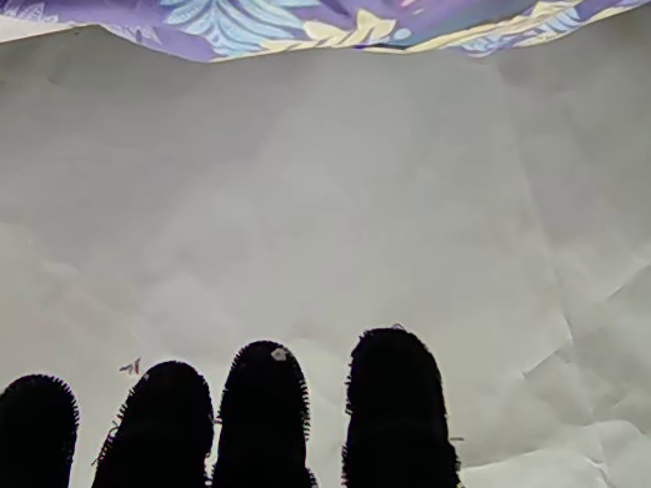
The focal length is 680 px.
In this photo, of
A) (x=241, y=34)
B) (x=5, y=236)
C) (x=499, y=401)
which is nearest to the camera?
(x=241, y=34)

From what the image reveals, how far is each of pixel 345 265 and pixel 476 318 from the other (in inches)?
6.15

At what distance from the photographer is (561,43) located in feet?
2.60

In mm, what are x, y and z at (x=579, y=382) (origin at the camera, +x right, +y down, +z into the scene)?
(259, 142, 770)

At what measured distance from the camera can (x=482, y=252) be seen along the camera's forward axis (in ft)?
2.40

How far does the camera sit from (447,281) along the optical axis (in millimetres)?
711

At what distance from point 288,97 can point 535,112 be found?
29.3cm

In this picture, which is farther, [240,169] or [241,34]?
[240,169]

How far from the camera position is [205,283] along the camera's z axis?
0.59 meters

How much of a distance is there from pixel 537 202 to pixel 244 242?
33.7cm

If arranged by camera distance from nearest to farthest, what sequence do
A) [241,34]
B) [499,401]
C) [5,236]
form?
[241,34] < [5,236] < [499,401]

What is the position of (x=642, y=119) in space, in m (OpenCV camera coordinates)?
(0.366, -0.149, 0.842)

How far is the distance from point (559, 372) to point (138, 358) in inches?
17.43

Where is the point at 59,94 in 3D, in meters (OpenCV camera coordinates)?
(-0.228, -0.128, 0.552)

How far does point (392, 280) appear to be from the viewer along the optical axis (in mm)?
683

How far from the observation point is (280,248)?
626 mm

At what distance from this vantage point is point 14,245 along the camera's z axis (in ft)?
1.73

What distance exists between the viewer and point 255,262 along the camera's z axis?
24.14 inches

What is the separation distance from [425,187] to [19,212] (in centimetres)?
39.0

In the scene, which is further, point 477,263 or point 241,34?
point 477,263

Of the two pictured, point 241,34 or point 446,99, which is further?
point 446,99

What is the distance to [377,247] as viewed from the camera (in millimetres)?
676

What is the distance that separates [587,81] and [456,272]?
0.937 ft
